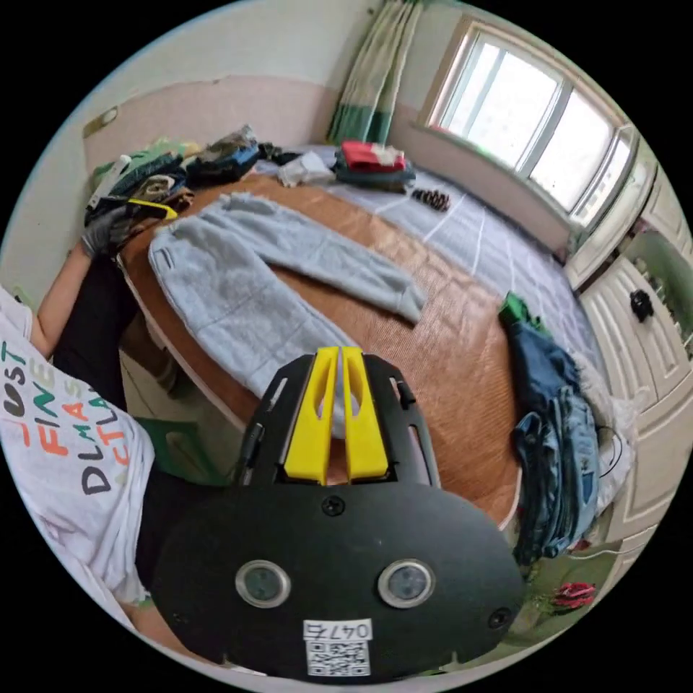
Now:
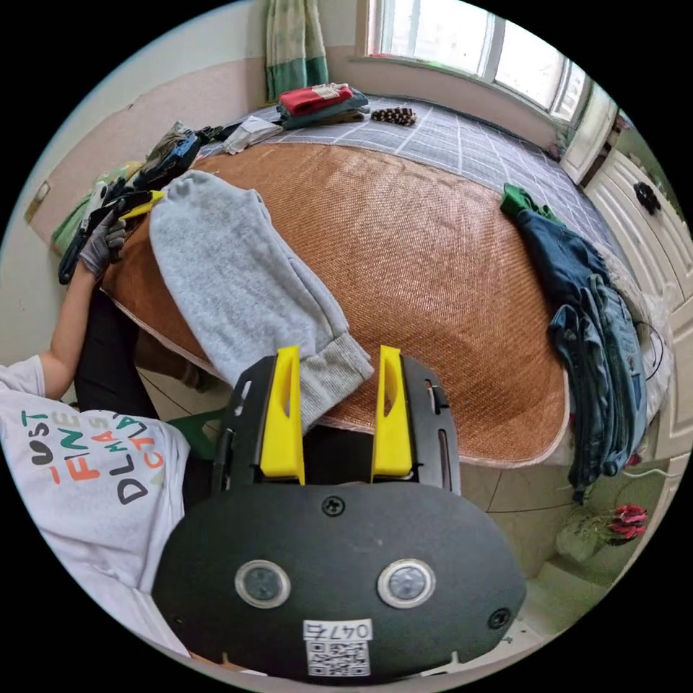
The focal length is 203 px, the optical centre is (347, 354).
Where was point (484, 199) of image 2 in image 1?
[486, 304]
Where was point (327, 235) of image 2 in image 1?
[350, 309]
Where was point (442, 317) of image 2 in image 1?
[427, 410]
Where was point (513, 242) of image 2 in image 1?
[501, 351]
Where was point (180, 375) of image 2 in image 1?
[158, 373]
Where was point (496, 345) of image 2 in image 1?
[465, 441]
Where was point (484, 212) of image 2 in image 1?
[483, 317]
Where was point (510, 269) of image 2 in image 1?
[492, 375]
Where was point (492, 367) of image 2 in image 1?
[458, 459]
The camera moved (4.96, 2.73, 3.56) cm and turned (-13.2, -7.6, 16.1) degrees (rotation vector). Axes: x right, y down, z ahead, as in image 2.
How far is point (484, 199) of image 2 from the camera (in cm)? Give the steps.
Same point in image 1: (486, 304)
Lens distortion: too large to triangulate
Estimated depth ≈ 34.9 cm
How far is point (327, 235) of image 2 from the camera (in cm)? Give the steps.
Same point in image 1: (350, 309)
Lens distortion: too large to triangulate
Estimated depth ≈ 29.9 cm
